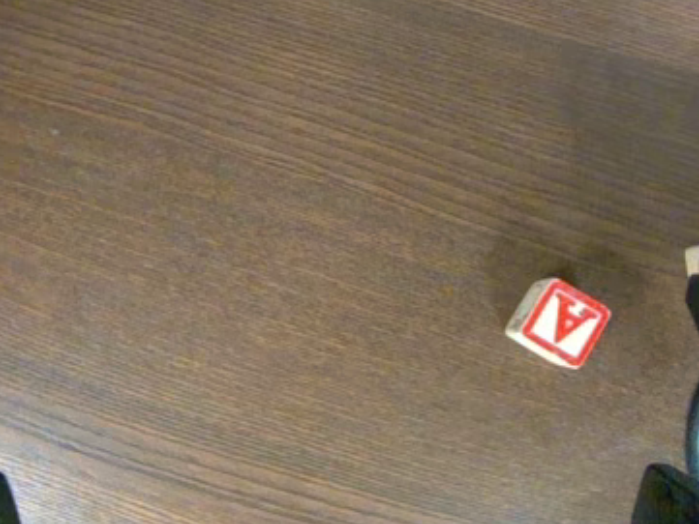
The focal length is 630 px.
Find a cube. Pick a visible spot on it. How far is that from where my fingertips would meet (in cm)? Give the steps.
Where the fingertips would meet: at (323, 504), depth ≈ 9.5 cm
Cube: at (558, 320), depth ≈ 27.1 cm
Forward = object depth − fingertip depth = 27.1 − 9.5 = 17.6 cm
Right of the fingertips ≈ 10.0 cm
Down from the fingertips ≈ -1.7 cm
Straight-line distance = √(forward² + right² + down²) = √(17.6² + 10.0² + (-1.7)²) = 20.3 cm
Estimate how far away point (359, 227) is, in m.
0.309
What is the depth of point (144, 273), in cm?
31.4
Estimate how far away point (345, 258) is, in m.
0.309
